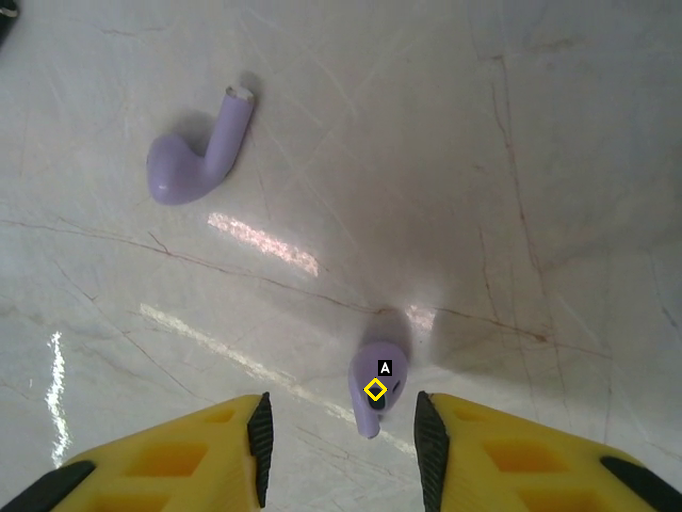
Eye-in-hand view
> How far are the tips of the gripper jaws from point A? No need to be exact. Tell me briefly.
Close to 1 centimetre.
